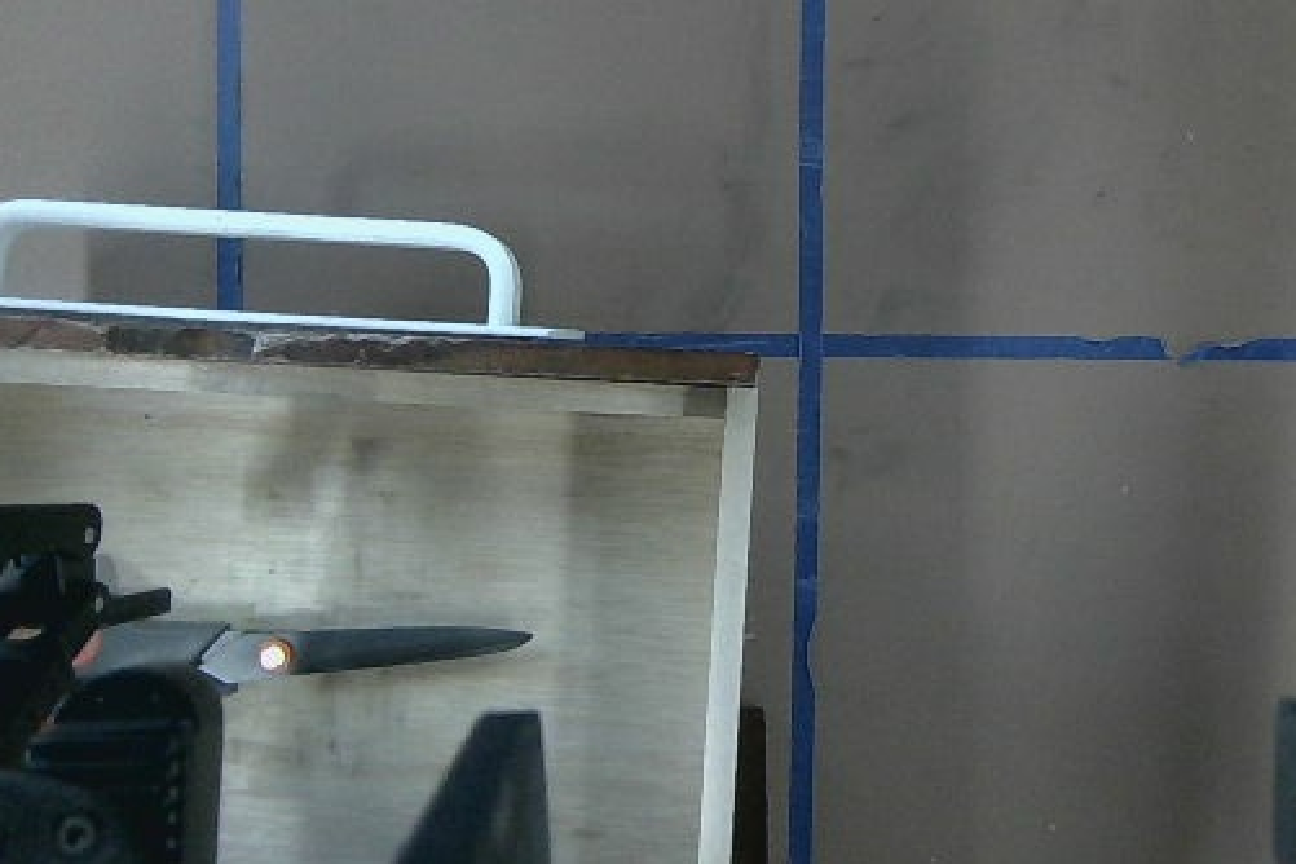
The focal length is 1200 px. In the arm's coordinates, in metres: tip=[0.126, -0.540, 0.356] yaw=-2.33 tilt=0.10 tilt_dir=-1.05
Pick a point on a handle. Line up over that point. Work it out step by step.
Handle: at (11, 218)
Spot straight below the gripper: (821, 424)
Gap right in the image ≈ -0.247 m
Gap up in the image ≈ 0.086 m
Image right, in the arm's axes = (cos(yaw), sin(yaw)) = (cos(-2.33), sin(-2.33)) = (-0.688, -0.725)
Image up, in the arm's axes = (-sin(yaw), cos(yaw)) = (0.725, -0.688)
Move = gap right × image right + gap up × image up = -0.247 × (-0.688, -0.725) + 0.086 × (0.725, -0.688) = (0.232, 0.120) m
New position = tip + move = (0.126, -0.540) + (0.232, 0.120) = (0.358, -0.420) m
Distance to move = √(0.232² + 0.120²) = 0.261 m
Lined up before the move (within 0.02 m)? 0.261 ≥ 0.02, so no
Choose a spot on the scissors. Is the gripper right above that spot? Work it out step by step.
Scissors: at (234, 658)
Spot straight below the gripper: (821, 424)
Gap right in the image ≈ -0.197 m
Gap up in the image ≈ -0.057 m
Image right, in the arm's axes = (cos(yaw), sin(yaw)) = (cos(-2.33), sin(-2.33)) = (-0.688, -0.725)
Image up, in the arm's axes = (-sin(yaw), cos(yaw)) = (0.725, -0.688)
Move = gap right × image right + gap up × image up = -0.197 × (-0.688, -0.725) + (-0.057) × (0.725, -0.688) = (0.094, 0.182) m
New position = tip + move = (0.126, -0.540) + (0.094, 0.182) = (0.220, -0.358) m
Distance to move = √(0.094² + 0.182²) = 0.205 m
Lined up (within 0.02 m)? 0.205 ≥ 0.02, so no
